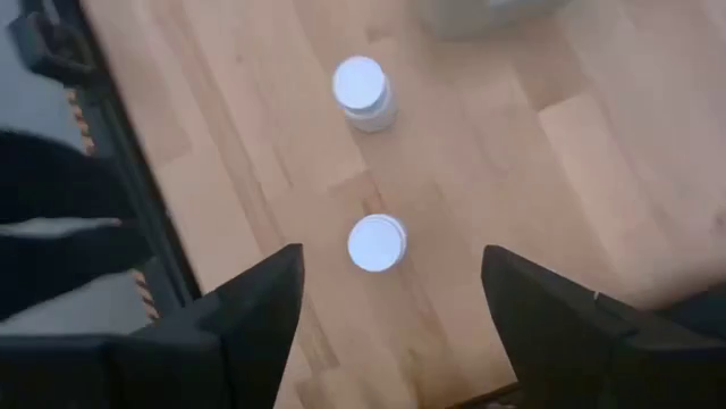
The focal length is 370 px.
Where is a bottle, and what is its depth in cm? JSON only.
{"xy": [361, 84], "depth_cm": 23.9}
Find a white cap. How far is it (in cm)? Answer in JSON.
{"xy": [377, 239], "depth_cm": 23.2}
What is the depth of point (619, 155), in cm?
27.8
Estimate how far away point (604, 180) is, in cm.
27.9
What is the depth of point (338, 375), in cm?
30.9
